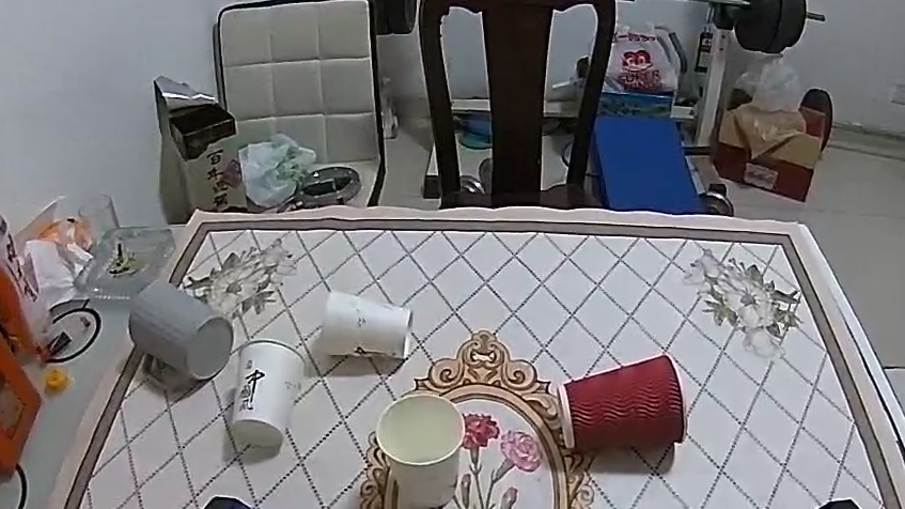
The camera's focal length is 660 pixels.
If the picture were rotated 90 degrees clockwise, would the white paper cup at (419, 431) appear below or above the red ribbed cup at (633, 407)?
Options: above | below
above
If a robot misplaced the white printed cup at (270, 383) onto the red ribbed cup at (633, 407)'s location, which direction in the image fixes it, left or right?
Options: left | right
left
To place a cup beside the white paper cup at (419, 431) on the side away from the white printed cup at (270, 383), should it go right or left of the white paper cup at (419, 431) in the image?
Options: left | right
right
